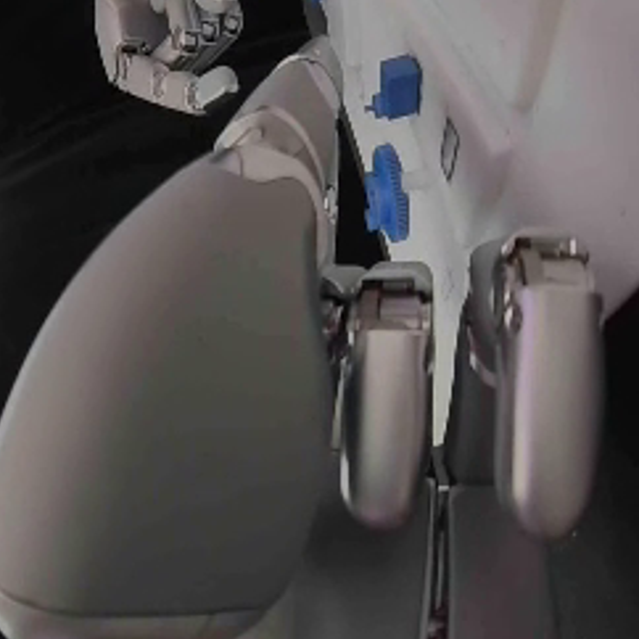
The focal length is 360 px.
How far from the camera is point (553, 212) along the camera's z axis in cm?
9.4

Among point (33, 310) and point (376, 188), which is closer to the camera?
point (376, 188)

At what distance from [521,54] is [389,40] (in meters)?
0.117

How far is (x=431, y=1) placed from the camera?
0.120 m

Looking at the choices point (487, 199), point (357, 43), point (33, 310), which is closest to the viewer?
point (487, 199)

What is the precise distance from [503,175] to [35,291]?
48.94 inches

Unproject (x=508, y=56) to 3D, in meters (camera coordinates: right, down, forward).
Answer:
(0.055, -0.054, 0.083)

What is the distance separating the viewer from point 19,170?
1076 mm

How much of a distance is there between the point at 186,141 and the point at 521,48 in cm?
107.1

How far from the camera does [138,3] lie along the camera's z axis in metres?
0.232

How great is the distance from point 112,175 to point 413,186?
1.111m

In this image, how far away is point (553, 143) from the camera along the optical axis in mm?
85

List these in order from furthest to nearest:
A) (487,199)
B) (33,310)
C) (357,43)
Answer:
(33,310)
(357,43)
(487,199)

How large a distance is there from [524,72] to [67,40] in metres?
1.374

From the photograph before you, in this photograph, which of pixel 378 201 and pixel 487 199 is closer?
pixel 487 199

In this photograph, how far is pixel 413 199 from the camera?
228 millimetres

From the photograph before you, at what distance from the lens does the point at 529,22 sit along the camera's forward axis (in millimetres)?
70

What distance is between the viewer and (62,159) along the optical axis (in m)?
1.040

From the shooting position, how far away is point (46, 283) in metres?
0.912

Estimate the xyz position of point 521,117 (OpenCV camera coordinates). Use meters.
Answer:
(0.064, -0.045, 0.096)

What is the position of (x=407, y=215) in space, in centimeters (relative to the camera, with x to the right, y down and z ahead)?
(6.1, -5.5, 24.0)

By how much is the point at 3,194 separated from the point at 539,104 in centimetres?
170.7
